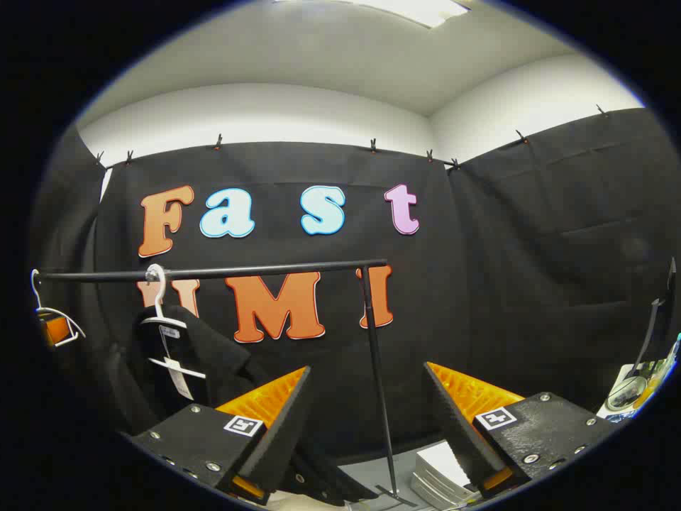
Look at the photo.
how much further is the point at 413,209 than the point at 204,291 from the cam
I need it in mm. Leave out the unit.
353
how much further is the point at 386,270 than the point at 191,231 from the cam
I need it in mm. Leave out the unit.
214
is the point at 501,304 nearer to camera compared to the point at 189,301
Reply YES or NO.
NO
